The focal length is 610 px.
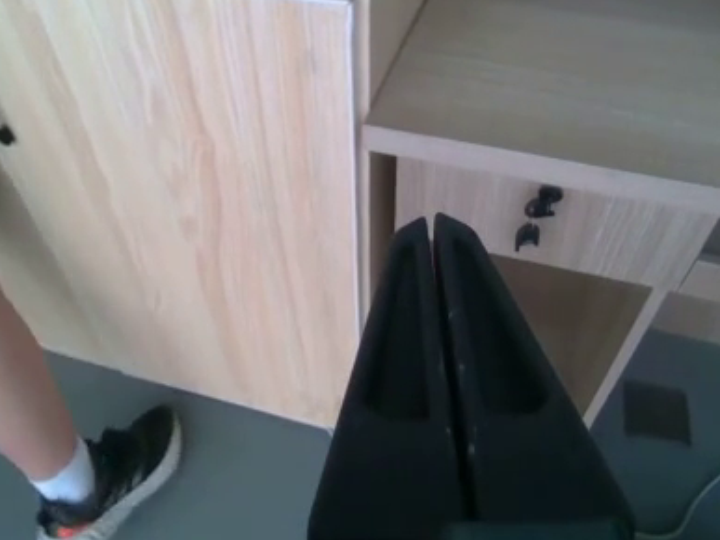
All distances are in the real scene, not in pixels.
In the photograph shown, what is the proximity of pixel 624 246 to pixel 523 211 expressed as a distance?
10.0cm

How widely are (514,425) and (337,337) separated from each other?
68.1cm

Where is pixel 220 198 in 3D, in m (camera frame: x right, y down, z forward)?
(-0.139, -0.072, 0.614)

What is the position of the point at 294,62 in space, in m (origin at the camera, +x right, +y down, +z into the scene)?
(-0.050, -0.163, 0.476)

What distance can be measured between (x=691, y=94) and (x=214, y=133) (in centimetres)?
43.1

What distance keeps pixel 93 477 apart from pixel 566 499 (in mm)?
954

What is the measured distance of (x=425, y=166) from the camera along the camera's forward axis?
1.737ft

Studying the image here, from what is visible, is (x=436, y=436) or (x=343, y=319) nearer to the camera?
(x=436, y=436)

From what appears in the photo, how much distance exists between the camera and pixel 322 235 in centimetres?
61.6

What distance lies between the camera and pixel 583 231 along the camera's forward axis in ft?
1.782

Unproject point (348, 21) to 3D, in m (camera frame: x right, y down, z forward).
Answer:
(-0.007, -0.180, 0.439)

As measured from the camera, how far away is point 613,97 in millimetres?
532

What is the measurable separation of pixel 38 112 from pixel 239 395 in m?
0.511

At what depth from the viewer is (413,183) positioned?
0.547 metres

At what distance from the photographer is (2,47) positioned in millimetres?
546

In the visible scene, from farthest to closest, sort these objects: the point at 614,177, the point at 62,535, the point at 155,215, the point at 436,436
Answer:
the point at 62,535, the point at 155,215, the point at 614,177, the point at 436,436

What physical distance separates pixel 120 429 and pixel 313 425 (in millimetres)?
320

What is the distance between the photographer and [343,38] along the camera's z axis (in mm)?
449

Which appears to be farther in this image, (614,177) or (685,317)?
(685,317)

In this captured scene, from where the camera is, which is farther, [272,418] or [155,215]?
[272,418]

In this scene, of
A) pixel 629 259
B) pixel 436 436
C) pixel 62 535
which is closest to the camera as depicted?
pixel 436 436

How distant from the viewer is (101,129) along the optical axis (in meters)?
0.588

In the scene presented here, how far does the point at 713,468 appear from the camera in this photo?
3.185 ft
